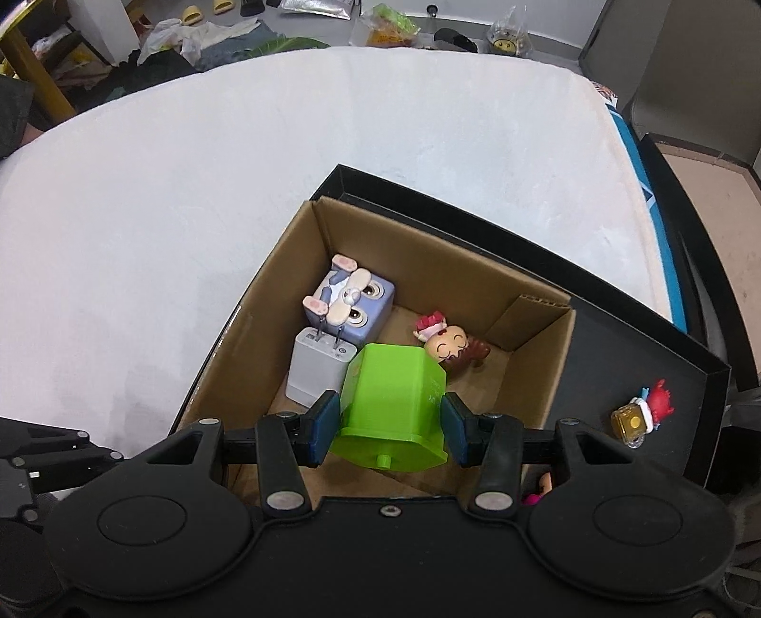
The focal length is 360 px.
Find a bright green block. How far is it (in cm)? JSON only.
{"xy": [394, 404], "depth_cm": 13.3}
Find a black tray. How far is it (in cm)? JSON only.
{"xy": [641, 352], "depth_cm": 25.4}
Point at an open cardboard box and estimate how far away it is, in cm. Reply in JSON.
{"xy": [537, 371], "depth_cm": 17.7}
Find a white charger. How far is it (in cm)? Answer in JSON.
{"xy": [318, 366], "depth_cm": 21.3}
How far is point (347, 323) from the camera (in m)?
0.216
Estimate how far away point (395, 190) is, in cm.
27.0
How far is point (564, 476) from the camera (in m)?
0.065
